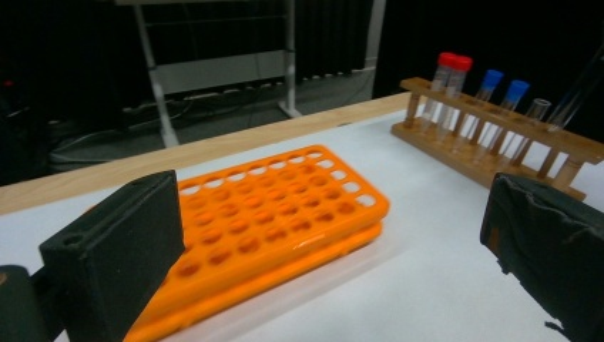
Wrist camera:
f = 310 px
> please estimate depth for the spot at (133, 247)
6.9 cm.
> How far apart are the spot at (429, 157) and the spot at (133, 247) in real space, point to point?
42.7 cm.
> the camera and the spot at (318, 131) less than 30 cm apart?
No.
